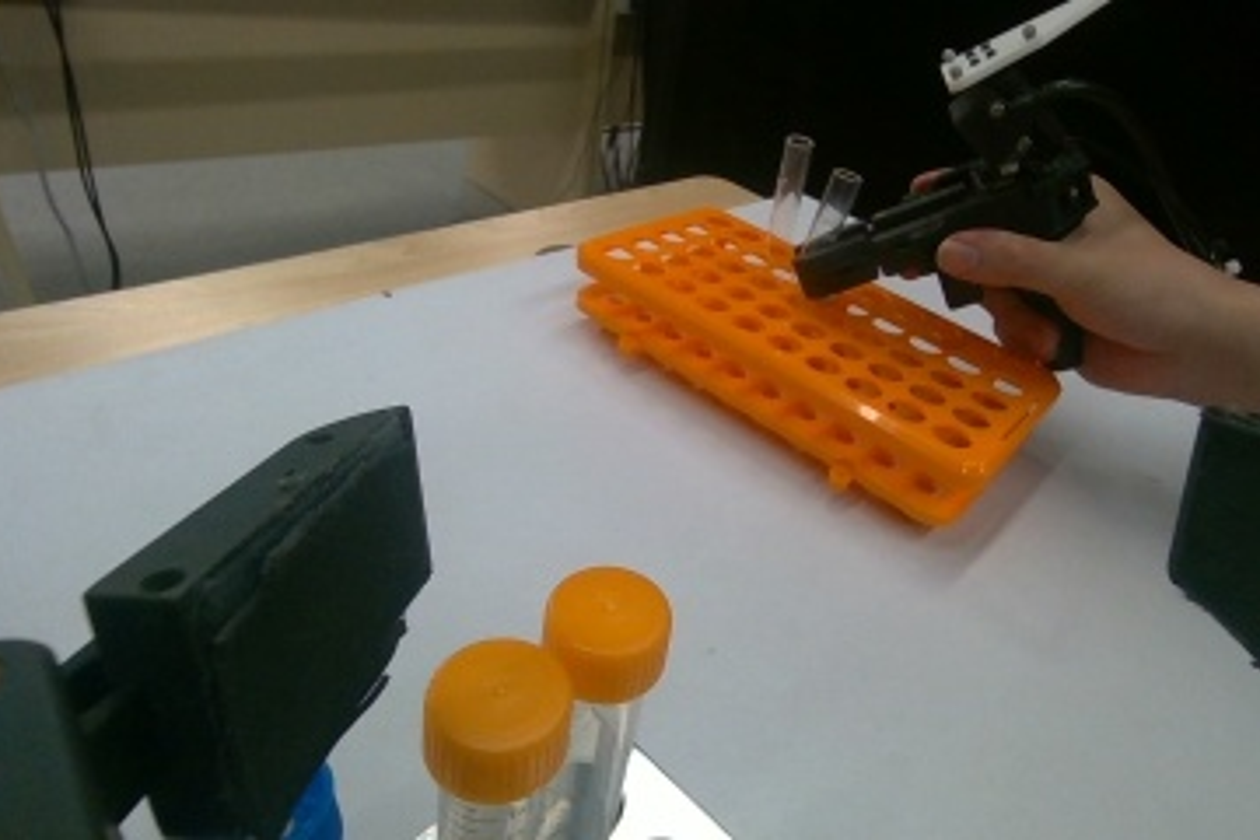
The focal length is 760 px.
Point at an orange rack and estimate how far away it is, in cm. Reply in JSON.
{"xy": [859, 376], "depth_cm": 35.6}
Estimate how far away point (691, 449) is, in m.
0.369
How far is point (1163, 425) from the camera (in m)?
0.468
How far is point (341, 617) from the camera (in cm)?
7.3
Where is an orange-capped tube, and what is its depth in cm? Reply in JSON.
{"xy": [498, 698], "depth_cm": 10.7}
